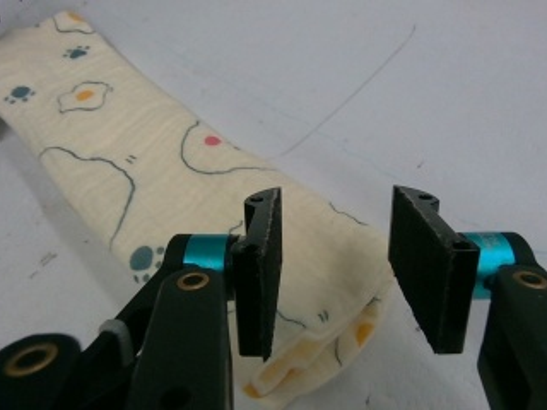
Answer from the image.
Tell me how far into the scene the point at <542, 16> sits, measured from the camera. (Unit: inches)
Around 7.5 in

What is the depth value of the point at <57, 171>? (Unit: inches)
Around 7.2 in

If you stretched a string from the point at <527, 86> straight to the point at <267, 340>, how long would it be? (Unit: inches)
Around 7.0 in

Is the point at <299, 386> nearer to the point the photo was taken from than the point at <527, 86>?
Yes

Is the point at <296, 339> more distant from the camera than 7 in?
No

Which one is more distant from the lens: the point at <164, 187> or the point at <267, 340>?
The point at <164, 187>

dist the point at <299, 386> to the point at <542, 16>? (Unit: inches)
Around 8.9 in

